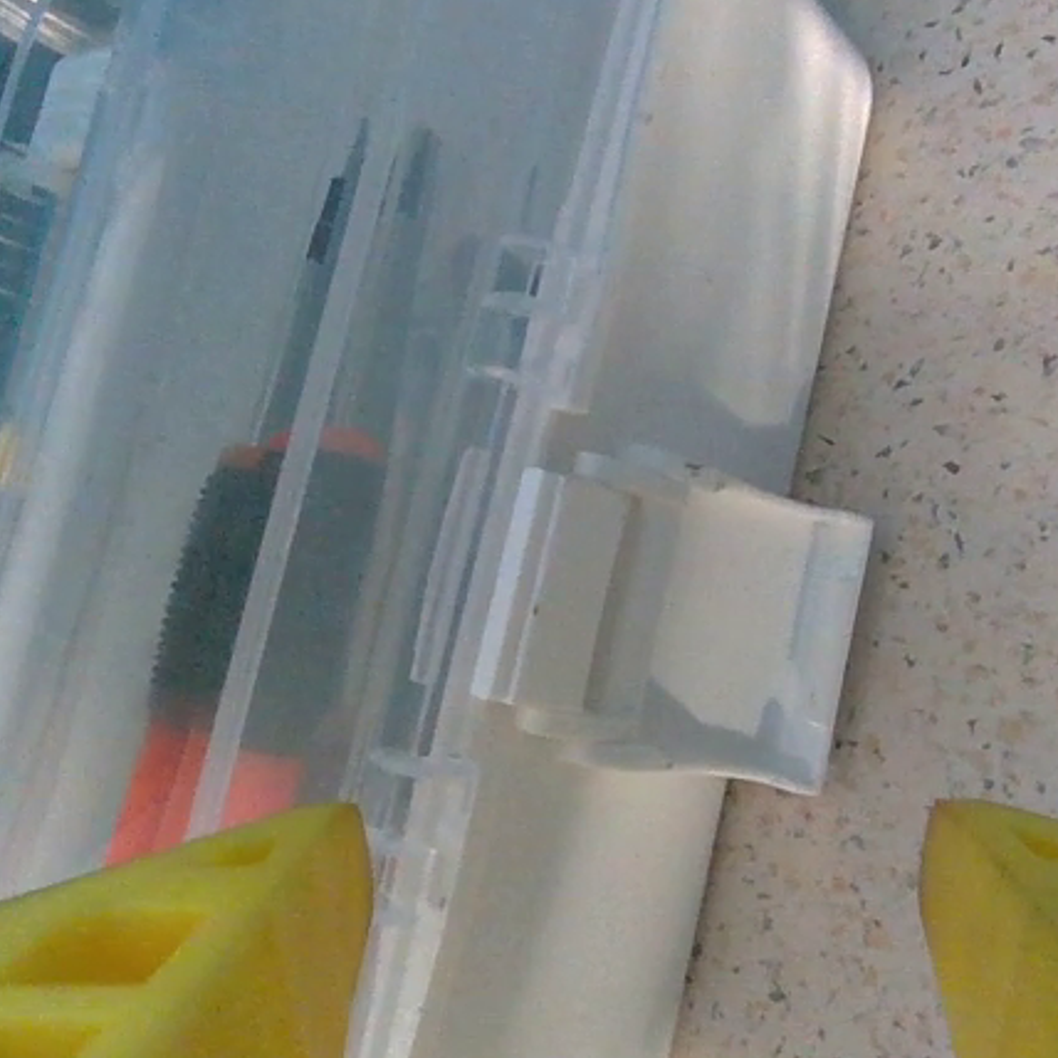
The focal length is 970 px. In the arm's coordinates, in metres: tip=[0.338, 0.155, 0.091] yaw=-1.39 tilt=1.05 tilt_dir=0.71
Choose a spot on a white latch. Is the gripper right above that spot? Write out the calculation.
White latch: at (671, 616)
Where the gripper would land: (982, 857)
Gap right in the picture ≈ -0.029 m
Gap up in the picture ≈ 0.036 m
Picture right, in the arm's axes = (cos(yaw), sin(yaw)) = (cos(-1.39), sin(-1.39)) = (0.180, -0.984)
Picture up, in the arm's axes = (-sin(yaw), cos(yaw)) = (0.984, 0.180)
Move = gap right × picture right + gap up × picture up = -0.029 × (0.180, -0.984) + 0.036 × (0.984, 0.180) = (0.030, 0.035) m
Goal = tip + move = (0.338, 0.155) + (0.030, 0.035) = (0.368, 0.190) m
Length of the move = √(0.030² + 0.035²) = 0.046 m
Lined up (within 0.02 m)? 0.046 ≥ 0.02, so no
